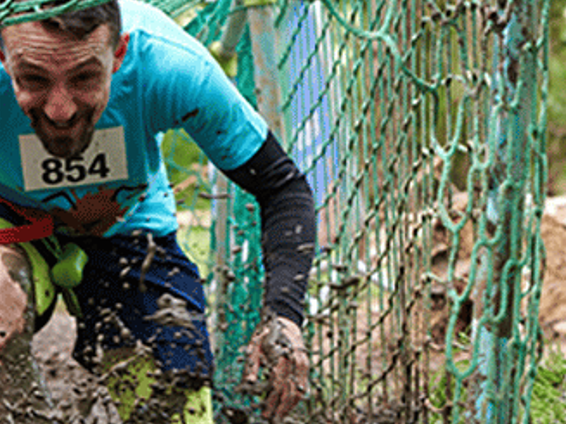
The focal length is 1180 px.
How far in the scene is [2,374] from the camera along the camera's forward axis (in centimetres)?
267

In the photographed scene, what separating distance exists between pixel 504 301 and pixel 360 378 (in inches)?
50.9

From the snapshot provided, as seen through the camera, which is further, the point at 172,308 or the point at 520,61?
the point at 172,308

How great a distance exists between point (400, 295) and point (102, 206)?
80cm

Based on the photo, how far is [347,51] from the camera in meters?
3.29

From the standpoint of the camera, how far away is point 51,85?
8.48 ft

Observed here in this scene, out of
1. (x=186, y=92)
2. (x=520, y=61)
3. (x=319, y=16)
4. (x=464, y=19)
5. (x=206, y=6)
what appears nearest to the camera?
(x=520, y=61)

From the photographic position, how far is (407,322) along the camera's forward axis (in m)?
2.60

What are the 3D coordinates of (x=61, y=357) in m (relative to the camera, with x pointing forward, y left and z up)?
(5.19, 0.99, -0.65)

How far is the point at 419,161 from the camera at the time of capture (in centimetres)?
249

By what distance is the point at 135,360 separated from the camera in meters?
2.98

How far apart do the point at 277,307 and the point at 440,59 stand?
0.69 m

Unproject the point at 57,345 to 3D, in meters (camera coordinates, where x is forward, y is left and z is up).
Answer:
(5.43, 1.05, -0.62)

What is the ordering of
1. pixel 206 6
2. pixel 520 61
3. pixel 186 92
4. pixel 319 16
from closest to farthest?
pixel 520 61, pixel 186 92, pixel 319 16, pixel 206 6

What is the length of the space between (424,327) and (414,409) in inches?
8.1

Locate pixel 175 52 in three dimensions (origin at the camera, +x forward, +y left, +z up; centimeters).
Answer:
(281, 26, 38)

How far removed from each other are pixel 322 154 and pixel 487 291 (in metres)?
1.41

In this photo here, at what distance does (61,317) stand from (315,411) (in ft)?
10.1

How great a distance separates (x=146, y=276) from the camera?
3101mm

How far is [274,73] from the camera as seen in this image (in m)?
3.72

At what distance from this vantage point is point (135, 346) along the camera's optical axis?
3075mm

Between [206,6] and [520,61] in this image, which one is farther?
[206,6]

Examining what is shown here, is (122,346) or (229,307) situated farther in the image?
(229,307)
